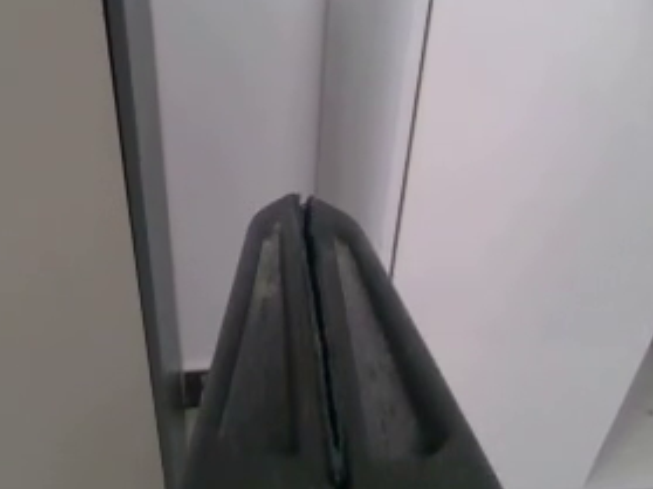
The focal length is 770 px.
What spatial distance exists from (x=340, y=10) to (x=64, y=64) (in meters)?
0.31

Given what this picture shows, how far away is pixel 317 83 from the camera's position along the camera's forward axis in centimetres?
83.3

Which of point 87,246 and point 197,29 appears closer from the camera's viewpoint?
point 87,246

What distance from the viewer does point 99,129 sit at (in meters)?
0.48

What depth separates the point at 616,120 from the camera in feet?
1.82

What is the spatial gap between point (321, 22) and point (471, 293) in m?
0.33

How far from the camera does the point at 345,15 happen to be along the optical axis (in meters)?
0.68

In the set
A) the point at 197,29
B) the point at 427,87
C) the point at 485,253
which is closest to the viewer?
the point at 427,87

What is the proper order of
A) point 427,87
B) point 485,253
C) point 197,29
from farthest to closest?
point 197,29
point 485,253
point 427,87

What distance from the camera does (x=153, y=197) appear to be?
57.1 centimetres

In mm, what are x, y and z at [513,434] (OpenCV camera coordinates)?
(181, 189, 795)

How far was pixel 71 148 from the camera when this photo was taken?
491 millimetres

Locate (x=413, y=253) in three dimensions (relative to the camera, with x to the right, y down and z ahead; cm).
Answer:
(6.2, 0.7, 59.8)

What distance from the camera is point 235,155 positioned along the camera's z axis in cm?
87.2

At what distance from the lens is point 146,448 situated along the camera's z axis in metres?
0.71

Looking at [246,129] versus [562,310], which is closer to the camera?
[562,310]

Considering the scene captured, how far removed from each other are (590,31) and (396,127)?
131mm

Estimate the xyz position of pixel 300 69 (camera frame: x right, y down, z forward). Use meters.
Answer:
(-0.031, -0.184, 0.818)

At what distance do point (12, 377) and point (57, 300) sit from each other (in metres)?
0.10

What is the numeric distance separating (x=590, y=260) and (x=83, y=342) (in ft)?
1.35

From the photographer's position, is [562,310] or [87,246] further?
[562,310]

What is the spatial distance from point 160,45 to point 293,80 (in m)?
0.14

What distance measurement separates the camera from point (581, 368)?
0.74 metres
